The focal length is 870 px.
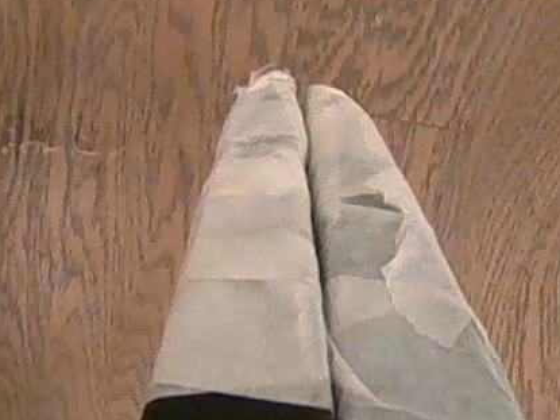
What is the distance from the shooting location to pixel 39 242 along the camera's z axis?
552 mm

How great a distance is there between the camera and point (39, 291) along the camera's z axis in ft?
1.82

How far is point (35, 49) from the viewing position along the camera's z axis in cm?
54.4

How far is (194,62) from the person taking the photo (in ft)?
1.82

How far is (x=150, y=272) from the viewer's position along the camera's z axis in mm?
561

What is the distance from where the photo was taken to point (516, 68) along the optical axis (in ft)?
1.89

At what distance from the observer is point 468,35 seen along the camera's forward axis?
57.2cm

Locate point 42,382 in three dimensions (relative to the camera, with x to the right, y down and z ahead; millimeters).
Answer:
(-155, 111, 558)

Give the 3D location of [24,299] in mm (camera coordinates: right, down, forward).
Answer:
(-166, 57, 554)

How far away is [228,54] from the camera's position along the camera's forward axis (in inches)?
21.92

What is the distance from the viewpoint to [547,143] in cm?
58.2
